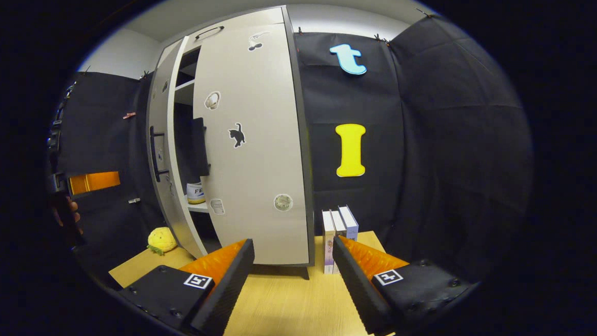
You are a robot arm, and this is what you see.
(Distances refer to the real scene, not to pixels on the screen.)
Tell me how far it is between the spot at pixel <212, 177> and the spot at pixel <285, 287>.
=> ~47.2 cm
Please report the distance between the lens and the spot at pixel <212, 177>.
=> ~35.4 cm
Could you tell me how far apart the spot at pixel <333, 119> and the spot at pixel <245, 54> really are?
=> ~55.4 cm
